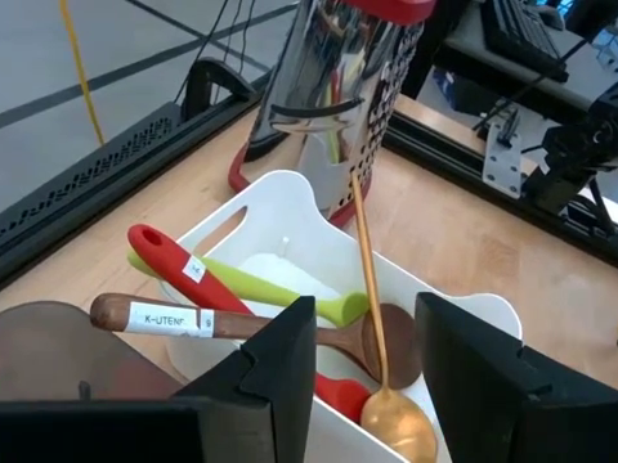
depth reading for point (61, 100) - 173cm
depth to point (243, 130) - 45cm
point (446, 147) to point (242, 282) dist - 40cm
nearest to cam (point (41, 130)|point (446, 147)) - Point (446, 147)
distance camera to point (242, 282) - 23cm
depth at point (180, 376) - 25cm
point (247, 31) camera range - 264cm
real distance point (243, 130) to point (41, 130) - 149cm
